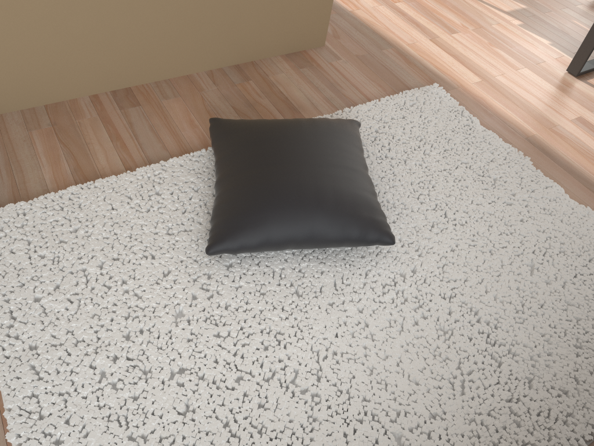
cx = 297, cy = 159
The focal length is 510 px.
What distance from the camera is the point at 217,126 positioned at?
1.86 metres

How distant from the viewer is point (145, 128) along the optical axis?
6.56 ft

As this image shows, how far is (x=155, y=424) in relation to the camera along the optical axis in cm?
120

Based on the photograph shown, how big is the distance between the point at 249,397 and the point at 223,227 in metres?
0.48

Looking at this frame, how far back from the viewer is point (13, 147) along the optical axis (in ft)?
6.01

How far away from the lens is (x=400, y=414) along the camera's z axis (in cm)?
130

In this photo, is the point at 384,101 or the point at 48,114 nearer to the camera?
the point at 48,114

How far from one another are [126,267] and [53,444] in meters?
0.48

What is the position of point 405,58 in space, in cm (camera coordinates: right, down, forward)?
(56, -53, 266)

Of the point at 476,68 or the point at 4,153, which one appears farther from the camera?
the point at 476,68

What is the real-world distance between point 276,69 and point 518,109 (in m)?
1.17

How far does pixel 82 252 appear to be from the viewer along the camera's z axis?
1513 millimetres

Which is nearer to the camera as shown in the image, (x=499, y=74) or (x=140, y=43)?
(x=140, y=43)

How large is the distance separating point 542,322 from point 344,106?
1160 millimetres

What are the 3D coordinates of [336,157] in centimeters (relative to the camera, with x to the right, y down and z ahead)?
(13, -1, 170)

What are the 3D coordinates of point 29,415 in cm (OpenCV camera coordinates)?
(-62, 59, 119)

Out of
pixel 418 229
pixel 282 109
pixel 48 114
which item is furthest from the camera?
pixel 282 109

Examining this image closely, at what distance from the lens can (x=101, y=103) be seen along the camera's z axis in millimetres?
2071

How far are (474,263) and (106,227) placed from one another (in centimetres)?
119

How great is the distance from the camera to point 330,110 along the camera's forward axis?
7.36ft

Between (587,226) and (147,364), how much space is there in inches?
62.5

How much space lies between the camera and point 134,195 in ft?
5.57

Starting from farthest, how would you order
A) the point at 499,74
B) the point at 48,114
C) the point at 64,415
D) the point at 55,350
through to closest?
1. the point at 499,74
2. the point at 48,114
3. the point at 55,350
4. the point at 64,415
